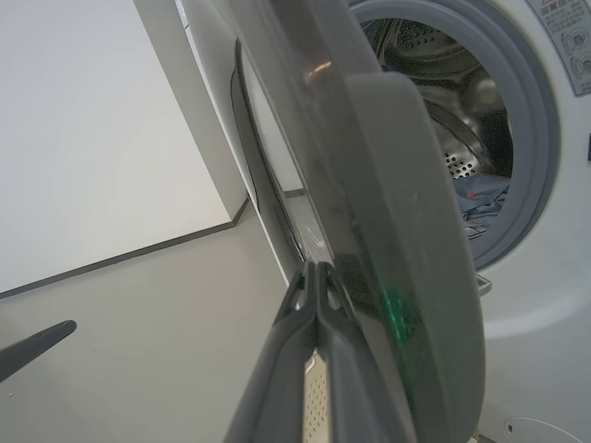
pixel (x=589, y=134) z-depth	0.20m
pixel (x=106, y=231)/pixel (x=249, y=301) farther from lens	Pixel (x=106, y=231)
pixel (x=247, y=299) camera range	0.93m
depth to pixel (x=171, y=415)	0.63m
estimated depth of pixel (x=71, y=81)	1.17m
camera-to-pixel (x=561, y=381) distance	0.28m
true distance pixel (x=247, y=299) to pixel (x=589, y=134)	0.87m
